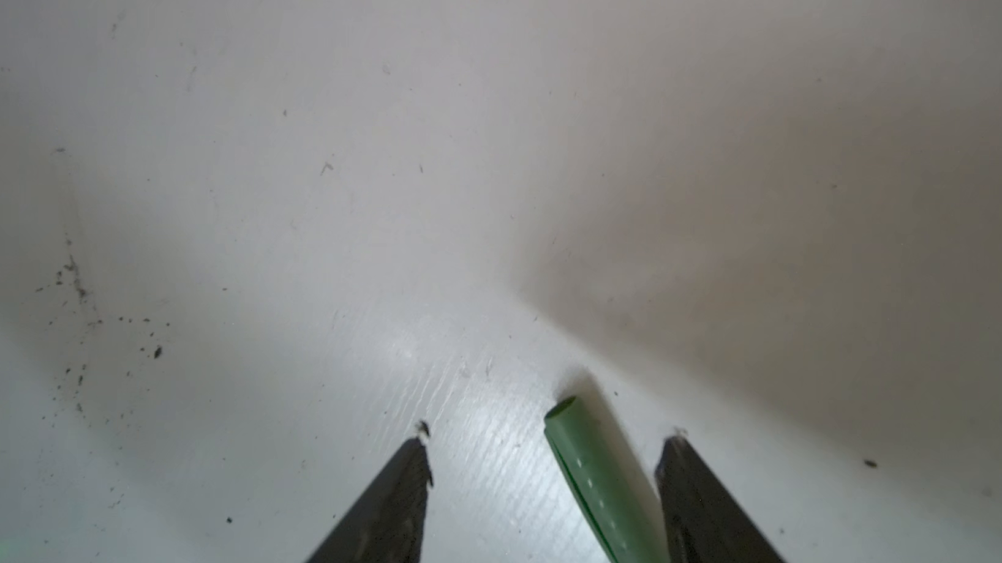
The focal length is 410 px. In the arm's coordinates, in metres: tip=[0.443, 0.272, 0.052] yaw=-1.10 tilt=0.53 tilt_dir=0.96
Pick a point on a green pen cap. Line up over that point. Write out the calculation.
Green pen cap: at (596, 479)
Where the gripper would land: (564, 408)
Gap right in the picture ≈ 0.010 m
Gap up in the picture ≈ -0.018 m
Picture right, in the arm's axes = (cos(yaw), sin(yaw)) = (cos(-1.10), sin(-1.10)) = (0.454, -0.891)
Picture up, in the arm's axes = (-sin(yaw), cos(yaw)) = (0.891, 0.454)
Move = gap right × picture right + gap up × picture up = 0.010 × (0.454, -0.891) + (-0.018) × (0.891, 0.454) = (-0.011, -0.017) m
Goal = tip + move = (0.443, 0.272) + (-0.011, -0.017) = (0.432, 0.255) m
Length of the move = √((-0.011)² + (-0.017)²) = 0.02025 m
Lined up to begin with (within 0.02 m)? 0.02025 ≥ 0.02, so no
